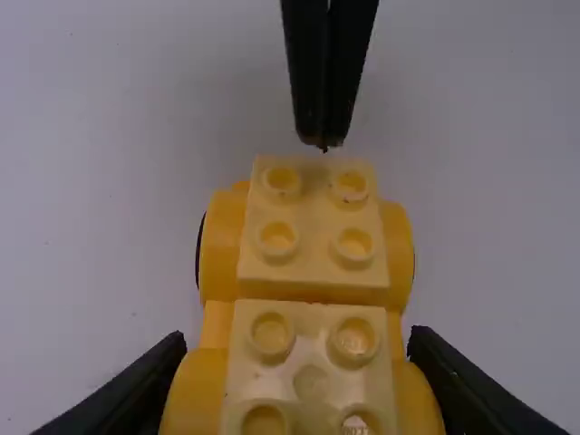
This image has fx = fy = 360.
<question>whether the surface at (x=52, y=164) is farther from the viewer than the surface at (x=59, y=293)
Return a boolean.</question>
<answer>True</answer>
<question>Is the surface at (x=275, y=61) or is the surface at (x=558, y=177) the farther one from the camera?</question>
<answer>My answer is the surface at (x=275, y=61).</answer>
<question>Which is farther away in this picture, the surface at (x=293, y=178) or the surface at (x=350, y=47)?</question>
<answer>The surface at (x=293, y=178) sits farther back.</answer>
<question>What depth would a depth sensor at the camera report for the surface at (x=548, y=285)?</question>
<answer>I'd say 12.4cm.</answer>
